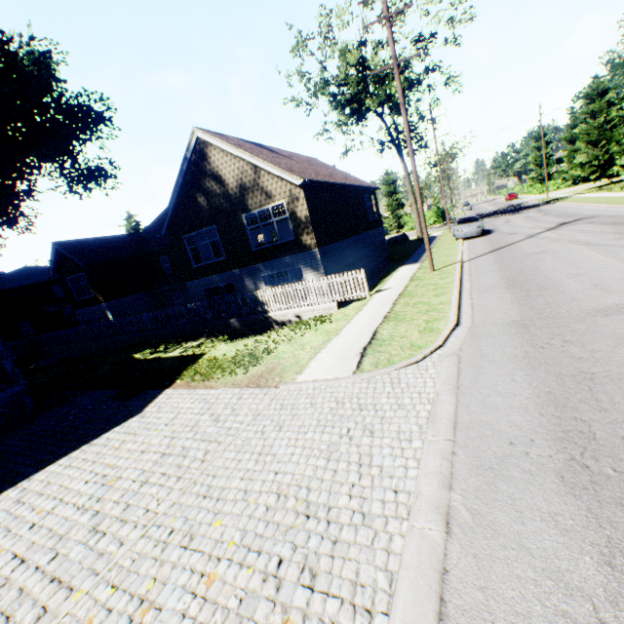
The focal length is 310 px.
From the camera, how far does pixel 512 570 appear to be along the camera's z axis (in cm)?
257

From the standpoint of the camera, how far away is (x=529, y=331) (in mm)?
6566

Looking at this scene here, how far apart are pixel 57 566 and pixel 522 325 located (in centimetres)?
895

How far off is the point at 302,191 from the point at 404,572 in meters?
15.6

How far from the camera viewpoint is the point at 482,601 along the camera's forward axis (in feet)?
7.98

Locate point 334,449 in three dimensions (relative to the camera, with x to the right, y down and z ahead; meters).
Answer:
(0.33, 2.01, 4.54)

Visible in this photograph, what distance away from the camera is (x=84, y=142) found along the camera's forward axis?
27.2 m

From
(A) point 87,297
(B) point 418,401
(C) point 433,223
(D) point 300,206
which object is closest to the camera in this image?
(B) point 418,401

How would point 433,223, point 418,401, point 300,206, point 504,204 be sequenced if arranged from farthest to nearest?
point 504,204
point 433,223
point 300,206
point 418,401

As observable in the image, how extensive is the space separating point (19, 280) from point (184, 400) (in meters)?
46.2

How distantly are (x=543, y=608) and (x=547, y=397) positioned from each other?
2.92m

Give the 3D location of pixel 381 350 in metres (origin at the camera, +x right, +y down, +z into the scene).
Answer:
(1.67, 0.92, 7.46)

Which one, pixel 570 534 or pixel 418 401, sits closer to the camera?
pixel 570 534

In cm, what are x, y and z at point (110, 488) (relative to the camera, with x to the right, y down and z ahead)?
(-333, 293, 516)

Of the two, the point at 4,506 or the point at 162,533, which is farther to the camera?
the point at 4,506

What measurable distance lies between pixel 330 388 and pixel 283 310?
960cm

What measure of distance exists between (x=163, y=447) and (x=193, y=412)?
116cm

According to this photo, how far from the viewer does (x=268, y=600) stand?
280cm

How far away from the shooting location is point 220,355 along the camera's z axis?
1111cm

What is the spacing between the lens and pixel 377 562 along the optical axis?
2.91m

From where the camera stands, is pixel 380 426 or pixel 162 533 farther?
pixel 380 426

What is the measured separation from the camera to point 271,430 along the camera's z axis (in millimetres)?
5520

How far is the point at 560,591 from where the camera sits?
237cm
